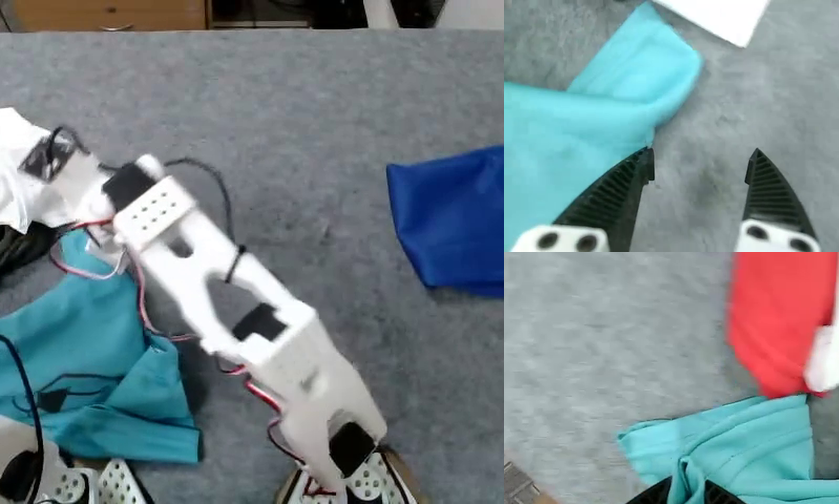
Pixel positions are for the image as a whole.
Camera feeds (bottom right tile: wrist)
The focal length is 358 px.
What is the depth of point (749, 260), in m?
0.170
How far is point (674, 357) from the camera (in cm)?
20.5
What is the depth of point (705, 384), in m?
0.210
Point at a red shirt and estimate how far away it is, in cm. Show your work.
Location: (785, 315)
Edge pixels: (728, 312), (828, 323)
Size in pixels = sqrt((828 - 728)^2 + (323 - 312)^2) = 101 px
Actual size ≈ 5.1 cm
Distance from the camera = focal length * actual size / size in pixels = 358 * 5.1 / 101 = 18.1 cm
